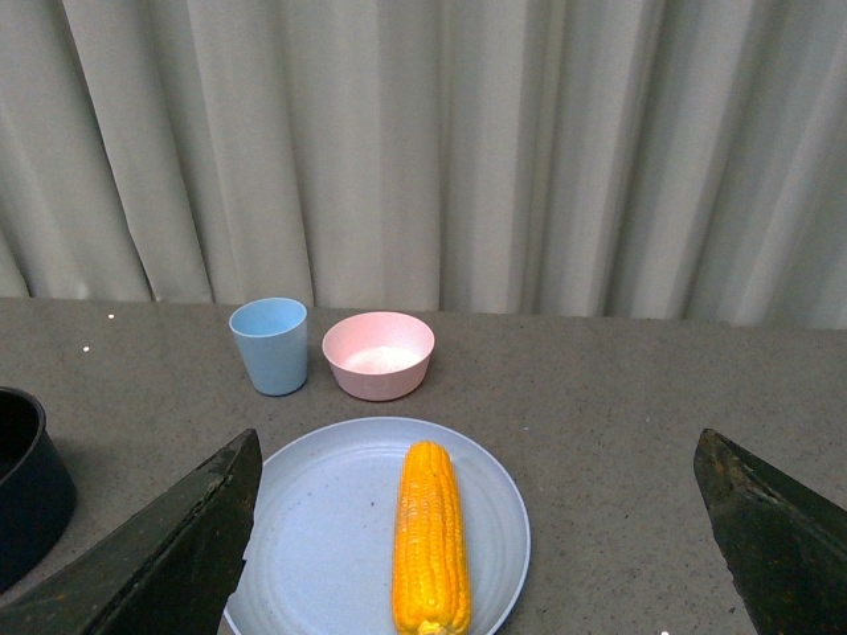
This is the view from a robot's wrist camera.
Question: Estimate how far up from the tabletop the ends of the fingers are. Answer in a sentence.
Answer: To bring its tips level with the tabletop, the hand must descend 281 millimeters.

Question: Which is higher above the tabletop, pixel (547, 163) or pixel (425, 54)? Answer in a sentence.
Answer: The one that's higher is pixel (425, 54).

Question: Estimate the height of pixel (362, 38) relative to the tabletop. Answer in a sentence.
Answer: Pixel (362, 38) is 328 millimeters above the tabletop.

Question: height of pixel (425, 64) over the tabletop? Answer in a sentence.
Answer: Measured up from the tabletop, pixel (425, 64) is at 301 millimeters.

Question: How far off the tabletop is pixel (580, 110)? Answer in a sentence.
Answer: Measured up from the tabletop, pixel (580, 110) is at 252 millimeters.

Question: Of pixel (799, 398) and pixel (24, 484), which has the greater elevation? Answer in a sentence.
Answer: The one that's higher is pixel (24, 484).

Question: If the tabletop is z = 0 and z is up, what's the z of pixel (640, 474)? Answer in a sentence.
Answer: Relative to the tabletop, the height of pixel (640, 474) is 0 millimeters.

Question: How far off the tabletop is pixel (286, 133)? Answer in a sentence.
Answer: Relative to the tabletop, the height of pixel (286, 133) is 231 millimeters.

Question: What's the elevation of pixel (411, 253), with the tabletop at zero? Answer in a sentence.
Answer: Measured up from the tabletop, pixel (411, 253) is at 84 millimeters.

